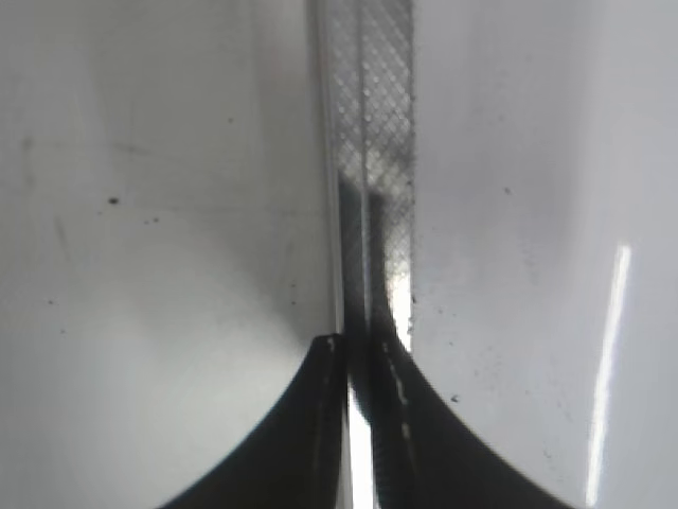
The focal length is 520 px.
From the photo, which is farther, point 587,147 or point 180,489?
point 180,489

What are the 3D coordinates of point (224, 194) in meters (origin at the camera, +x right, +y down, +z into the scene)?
(-0.024, -0.009, 0.109)

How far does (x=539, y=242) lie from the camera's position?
117 mm

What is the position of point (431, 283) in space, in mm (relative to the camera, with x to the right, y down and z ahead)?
(21, 10, 117)

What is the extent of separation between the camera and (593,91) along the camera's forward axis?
106mm

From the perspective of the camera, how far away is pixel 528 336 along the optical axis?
0.411ft

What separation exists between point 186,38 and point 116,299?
0.06m

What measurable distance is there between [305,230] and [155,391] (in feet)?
0.17

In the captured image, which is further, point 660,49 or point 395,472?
point 660,49

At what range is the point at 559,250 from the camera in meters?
0.12

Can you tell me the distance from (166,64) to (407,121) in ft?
0.16

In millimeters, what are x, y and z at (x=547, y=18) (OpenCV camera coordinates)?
(40, -42, 100)

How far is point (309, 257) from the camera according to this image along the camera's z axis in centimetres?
11.7

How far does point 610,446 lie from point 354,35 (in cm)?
12.5

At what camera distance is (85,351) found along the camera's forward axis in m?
0.12

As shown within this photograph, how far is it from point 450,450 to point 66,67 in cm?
9.3

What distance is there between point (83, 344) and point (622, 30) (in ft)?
0.43

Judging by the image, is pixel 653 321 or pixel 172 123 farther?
pixel 653 321

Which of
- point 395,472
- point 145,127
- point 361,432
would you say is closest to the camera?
point 395,472

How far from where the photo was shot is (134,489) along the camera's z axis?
0.13 meters

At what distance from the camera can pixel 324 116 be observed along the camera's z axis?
0.348 feet

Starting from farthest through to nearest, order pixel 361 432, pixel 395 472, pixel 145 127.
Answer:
1. pixel 361 432
2. pixel 145 127
3. pixel 395 472

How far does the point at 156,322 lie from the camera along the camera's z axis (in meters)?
0.12
